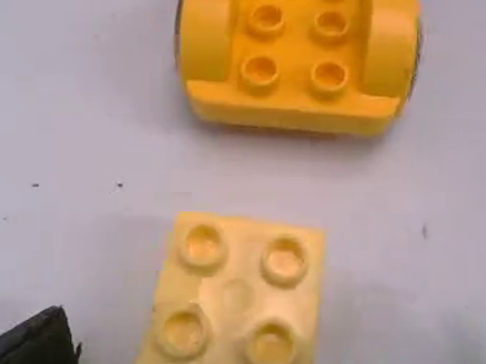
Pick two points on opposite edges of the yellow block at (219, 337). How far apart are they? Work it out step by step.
Real span: about 3.0 cm
Edge pixels: (151, 328), (314, 350)
Apparent span = sqrt((314 - 151)^2 + (350 - 328)^2) = 164 px
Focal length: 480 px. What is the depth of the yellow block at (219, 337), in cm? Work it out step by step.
Distance = focal length * real span / apparent span = 480 * 3.0 / 164 = 8.8 cm
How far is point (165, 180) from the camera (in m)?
0.126
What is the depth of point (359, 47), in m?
0.120
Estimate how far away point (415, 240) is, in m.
0.121
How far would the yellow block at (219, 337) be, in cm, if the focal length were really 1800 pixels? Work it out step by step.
Distance = focal length * real span / apparent span = 1800 * 3.0 / 164 = 32.9 cm
